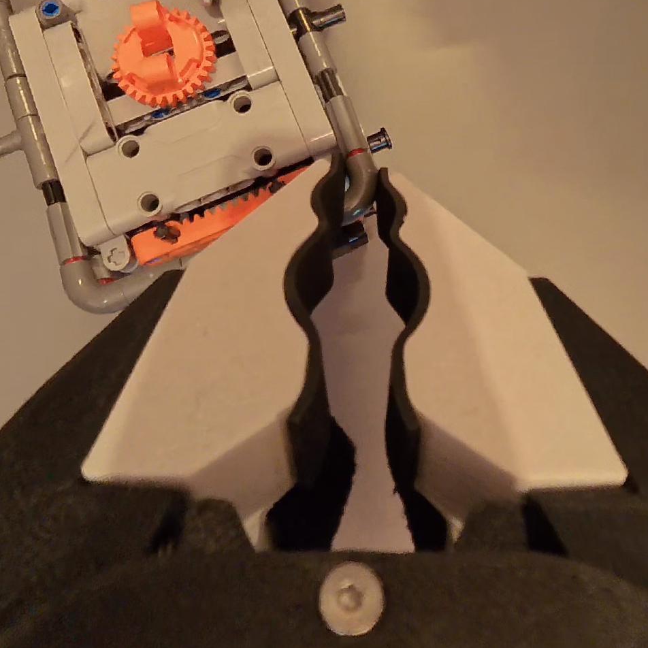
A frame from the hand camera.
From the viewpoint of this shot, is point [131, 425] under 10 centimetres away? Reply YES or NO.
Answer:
YES
